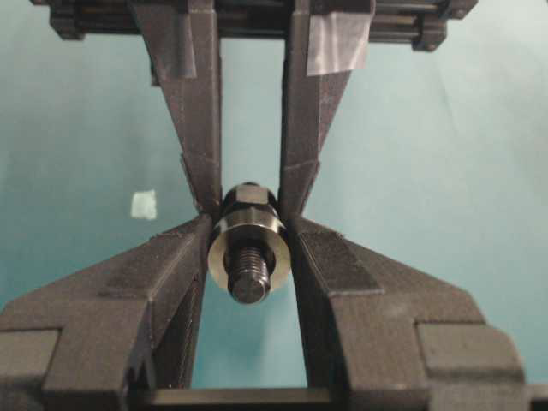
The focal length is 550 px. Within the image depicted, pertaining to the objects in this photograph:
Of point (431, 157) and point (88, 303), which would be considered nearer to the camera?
point (88, 303)

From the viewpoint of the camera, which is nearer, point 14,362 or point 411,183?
point 14,362

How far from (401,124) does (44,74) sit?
0.653ft

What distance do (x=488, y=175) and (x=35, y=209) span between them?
0.791 feet

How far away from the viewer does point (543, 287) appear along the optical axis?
0.276 m

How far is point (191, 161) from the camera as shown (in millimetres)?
140

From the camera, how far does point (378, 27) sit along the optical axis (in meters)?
0.160

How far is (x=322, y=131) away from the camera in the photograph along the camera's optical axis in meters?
0.141

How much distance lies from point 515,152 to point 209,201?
24.7cm

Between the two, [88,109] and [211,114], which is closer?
[211,114]

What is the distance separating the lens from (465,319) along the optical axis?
77mm

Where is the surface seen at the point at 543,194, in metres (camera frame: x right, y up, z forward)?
(0.161, 0.004, 0.313)

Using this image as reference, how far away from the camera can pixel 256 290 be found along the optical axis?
0.140 meters

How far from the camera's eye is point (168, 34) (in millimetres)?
135

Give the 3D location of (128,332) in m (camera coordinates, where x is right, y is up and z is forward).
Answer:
(-0.019, -0.018, 0.075)

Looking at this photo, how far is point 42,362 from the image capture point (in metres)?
0.069

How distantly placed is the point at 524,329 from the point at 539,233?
0.204 feet

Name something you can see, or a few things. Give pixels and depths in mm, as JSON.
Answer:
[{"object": "silver washer", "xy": [225, 250], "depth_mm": 156}]
